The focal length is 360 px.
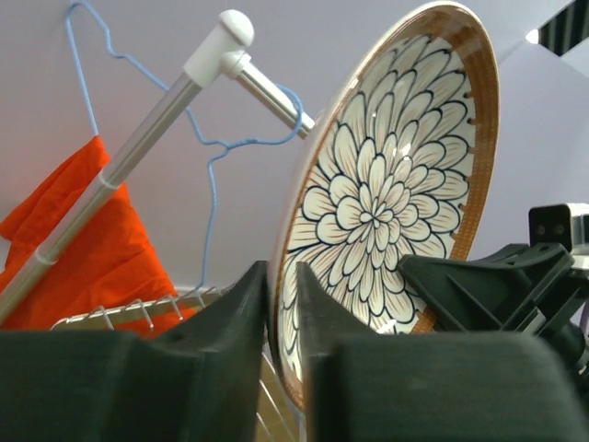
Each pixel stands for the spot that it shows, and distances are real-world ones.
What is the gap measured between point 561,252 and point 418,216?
109 mm

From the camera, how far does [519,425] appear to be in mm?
29

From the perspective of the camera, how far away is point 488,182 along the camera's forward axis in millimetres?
243

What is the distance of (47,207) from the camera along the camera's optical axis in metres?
0.43

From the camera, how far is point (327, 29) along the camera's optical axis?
53.0 cm

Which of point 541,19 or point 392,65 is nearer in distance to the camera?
point 392,65

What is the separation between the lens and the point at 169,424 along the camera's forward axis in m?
0.05

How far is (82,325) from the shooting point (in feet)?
0.83

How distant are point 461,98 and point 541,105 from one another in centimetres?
67.4

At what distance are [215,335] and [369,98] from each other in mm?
131

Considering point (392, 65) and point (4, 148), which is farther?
point (4, 148)

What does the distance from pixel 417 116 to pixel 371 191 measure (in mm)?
50

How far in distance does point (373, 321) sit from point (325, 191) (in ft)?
0.35

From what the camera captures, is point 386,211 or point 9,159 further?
point 9,159

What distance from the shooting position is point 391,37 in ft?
0.42

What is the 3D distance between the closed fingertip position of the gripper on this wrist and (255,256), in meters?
0.81

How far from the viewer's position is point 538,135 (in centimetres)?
72.0

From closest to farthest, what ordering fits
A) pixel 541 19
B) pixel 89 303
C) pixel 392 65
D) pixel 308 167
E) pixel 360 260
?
pixel 308 167 → pixel 392 65 → pixel 360 260 → pixel 89 303 → pixel 541 19

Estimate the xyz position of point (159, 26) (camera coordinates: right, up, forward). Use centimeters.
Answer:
(-16.3, 23.6, 42.3)

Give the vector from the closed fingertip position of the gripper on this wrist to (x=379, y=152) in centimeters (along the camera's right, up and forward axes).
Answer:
(5.2, 5.9, 4.8)

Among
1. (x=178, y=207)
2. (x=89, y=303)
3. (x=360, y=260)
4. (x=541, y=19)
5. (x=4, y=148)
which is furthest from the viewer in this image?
(x=541, y=19)

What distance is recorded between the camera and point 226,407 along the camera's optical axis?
65 millimetres

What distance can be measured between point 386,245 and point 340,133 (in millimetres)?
98

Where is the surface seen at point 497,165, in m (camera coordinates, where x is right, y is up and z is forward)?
(0.423, 0.127, 0.755)

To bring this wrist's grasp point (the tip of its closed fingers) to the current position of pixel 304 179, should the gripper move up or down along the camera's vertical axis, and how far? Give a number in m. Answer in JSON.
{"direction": "up", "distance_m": 0.033}

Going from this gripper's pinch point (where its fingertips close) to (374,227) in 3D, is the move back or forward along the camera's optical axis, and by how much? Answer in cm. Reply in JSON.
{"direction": "forward", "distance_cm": 7.2}

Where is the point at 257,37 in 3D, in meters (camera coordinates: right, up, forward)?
(-0.054, 0.256, 0.488)
